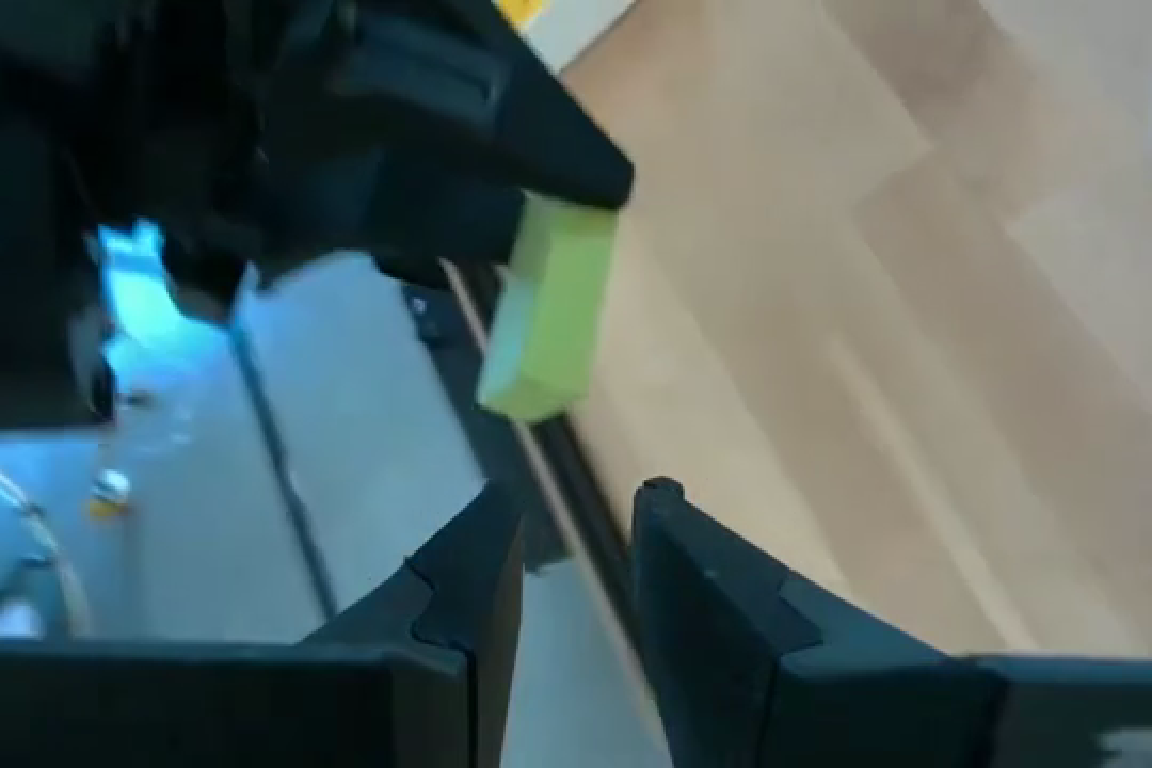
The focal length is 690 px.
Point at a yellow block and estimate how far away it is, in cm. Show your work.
Location: (542, 338)
Opposite edges: (525, 421), (570, 206)
Size in pixels = √((570 - 525)² + (421 - 206)²) = 220 px
Actual size ≈ 4.9 cm
Depth = focal length × actual size / size in pixels = 690 × 4.9 / 220 = 15.4 cm
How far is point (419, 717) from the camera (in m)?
0.040
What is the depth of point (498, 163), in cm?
14.3
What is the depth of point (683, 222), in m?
0.405
